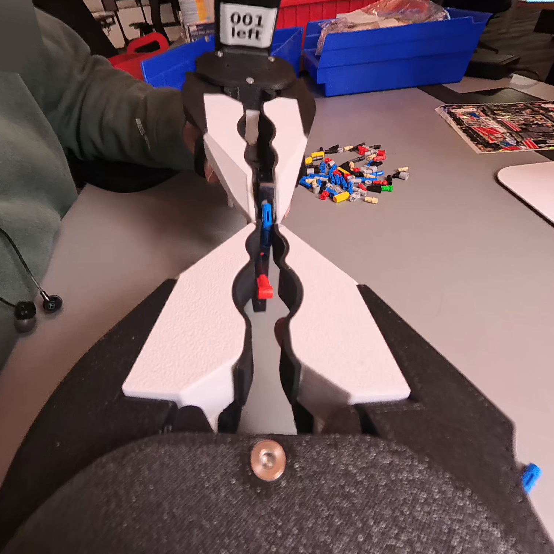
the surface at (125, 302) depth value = 23.4 cm
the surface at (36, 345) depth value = 21.4 cm
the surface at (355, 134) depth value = 41.9 cm
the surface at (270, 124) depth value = 18.3 cm
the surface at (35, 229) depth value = 24.7 cm
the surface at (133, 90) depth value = 32.5 cm
